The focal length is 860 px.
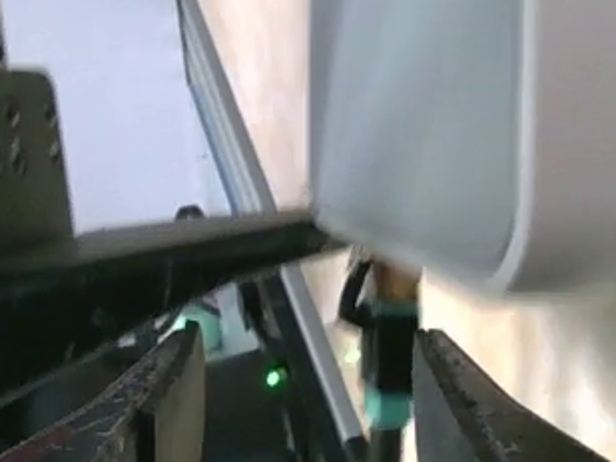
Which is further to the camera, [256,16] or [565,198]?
[256,16]

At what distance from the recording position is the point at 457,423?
0.099 meters

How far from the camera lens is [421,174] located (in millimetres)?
101

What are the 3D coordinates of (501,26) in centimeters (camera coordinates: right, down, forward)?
(1.8, -1.9, 7.8)

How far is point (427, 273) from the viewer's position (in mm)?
102

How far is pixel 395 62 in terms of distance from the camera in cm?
11.0

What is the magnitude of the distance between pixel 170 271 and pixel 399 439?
0.166 feet

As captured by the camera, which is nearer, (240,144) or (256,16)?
(256,16)

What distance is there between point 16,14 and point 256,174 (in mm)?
245

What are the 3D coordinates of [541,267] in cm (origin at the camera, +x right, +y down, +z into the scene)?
(2.2, 0.3, 7.9)

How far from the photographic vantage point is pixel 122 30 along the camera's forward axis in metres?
0.621

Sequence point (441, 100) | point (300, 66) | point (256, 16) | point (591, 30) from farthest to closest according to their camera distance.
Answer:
point (256, 16)
point (300, 66)
point (441, 100)
point (591, 30)

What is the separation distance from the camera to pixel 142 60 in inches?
25.39

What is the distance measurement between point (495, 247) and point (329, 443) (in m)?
0.321

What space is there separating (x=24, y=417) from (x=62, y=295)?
0.270 metres

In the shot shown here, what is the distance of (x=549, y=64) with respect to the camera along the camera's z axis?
73 millimetres

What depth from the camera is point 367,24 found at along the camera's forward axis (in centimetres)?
12.1

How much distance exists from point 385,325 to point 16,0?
509 mm

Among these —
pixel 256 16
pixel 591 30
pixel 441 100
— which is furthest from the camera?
pixel 256 16

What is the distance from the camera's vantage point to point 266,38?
1.159 feet

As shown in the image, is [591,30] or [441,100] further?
[441,100]

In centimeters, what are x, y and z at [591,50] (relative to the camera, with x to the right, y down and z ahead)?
(2.4, -1.6, 7.3)

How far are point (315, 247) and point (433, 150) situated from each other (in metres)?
0.068
